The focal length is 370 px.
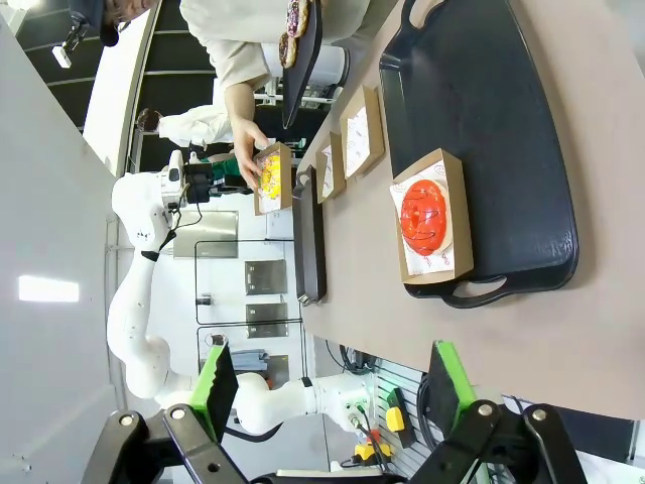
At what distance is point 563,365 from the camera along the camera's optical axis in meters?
0.258

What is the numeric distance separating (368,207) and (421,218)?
0.857 ft

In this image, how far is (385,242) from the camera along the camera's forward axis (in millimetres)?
613

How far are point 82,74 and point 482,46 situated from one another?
5734mm

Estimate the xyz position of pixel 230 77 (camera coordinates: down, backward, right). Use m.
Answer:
(-0.426, -0.809, -0.229)

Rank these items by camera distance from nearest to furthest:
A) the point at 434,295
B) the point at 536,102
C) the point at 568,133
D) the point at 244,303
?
1. the point at 568,133
2. the point at 536,102
3. the point at 434,295
4. the point at 244,303

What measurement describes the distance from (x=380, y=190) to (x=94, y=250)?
3.856m

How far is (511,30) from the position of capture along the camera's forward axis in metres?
0.287

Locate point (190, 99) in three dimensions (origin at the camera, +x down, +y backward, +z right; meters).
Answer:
(-2.110, -4.571, -1.849)

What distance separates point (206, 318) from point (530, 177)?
14.540 ft

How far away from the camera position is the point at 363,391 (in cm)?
102.5

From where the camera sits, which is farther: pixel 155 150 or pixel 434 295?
pixel 155 150

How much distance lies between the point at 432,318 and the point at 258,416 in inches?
26.17

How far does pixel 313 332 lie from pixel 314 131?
2.070 meters

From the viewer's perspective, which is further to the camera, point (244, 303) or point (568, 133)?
point (244, 303)

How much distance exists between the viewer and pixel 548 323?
0.917ft

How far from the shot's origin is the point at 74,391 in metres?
2.568

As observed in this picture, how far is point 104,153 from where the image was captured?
4046 millimetres

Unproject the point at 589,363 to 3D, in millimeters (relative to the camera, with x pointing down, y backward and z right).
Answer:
(92, -232, 216)

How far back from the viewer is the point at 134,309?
2.503 ft

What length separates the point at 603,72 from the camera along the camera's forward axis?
0.663 ft

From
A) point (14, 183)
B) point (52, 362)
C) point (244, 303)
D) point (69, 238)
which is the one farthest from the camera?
point (244, 303)

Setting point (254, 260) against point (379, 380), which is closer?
point (379, 380)
